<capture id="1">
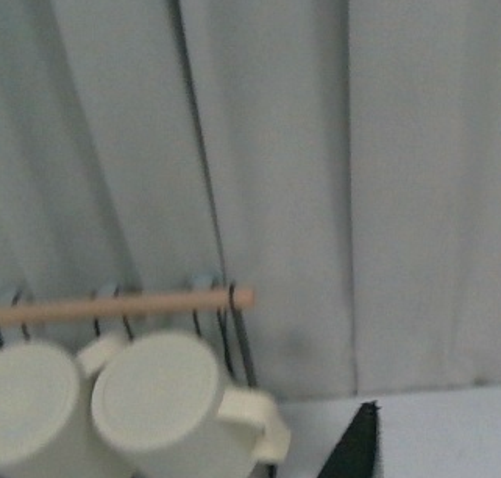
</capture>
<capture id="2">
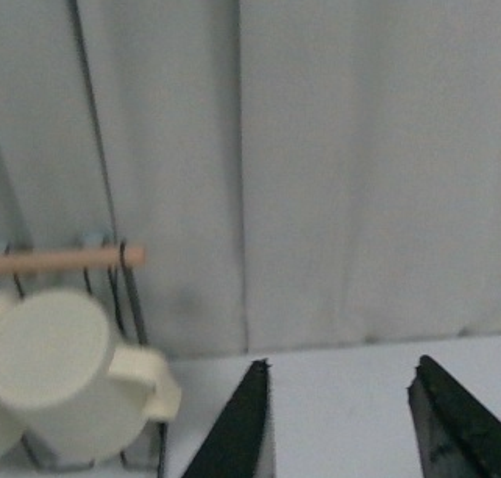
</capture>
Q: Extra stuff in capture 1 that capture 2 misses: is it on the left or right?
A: left
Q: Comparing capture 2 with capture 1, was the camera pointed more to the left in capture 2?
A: no
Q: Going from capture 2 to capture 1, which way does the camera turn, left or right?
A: left
